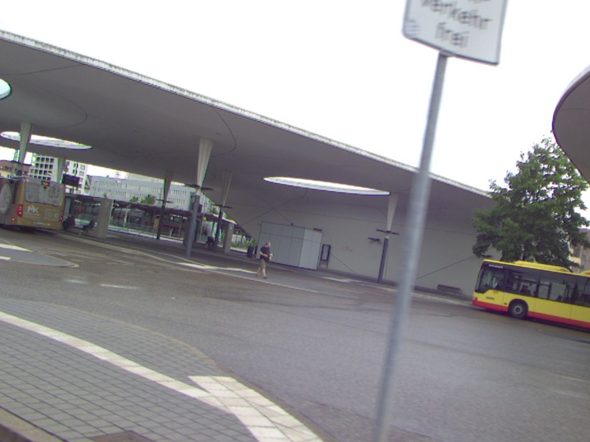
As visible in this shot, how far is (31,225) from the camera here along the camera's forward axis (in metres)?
34.5

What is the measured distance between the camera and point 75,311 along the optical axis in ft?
30.7

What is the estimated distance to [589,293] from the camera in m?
29.6

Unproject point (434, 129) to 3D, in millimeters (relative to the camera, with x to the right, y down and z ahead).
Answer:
(717, -453, 2931)

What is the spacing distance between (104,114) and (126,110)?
121 inches

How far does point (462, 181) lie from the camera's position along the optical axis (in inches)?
1471

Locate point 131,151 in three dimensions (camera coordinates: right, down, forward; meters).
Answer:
(-12.90, -5.20, 48.60)

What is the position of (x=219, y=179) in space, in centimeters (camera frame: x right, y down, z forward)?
(-701, -368, 5661)

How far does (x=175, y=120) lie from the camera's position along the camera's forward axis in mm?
31376

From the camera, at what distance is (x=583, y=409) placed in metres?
7.64

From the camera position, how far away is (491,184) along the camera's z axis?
3370 cm

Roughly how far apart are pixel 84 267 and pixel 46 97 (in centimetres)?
1659

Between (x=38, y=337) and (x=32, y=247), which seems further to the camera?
(x=32, y=247)

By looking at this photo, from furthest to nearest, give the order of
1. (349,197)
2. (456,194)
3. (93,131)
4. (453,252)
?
(349,197) > (453,252) > (93,131) > (456,194)

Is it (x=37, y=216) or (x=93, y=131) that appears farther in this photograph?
(x=93, y=131)

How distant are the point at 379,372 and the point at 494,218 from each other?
27521 mm

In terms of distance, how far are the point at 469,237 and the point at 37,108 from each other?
32847 millimetres

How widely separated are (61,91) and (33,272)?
16319 millimetres

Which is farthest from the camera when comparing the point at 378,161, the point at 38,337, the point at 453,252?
the point at 453,252

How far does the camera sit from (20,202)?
3389 cm

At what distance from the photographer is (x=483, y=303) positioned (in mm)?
30752

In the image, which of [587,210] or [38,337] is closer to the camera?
[38,337]

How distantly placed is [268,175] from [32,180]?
17.3 m
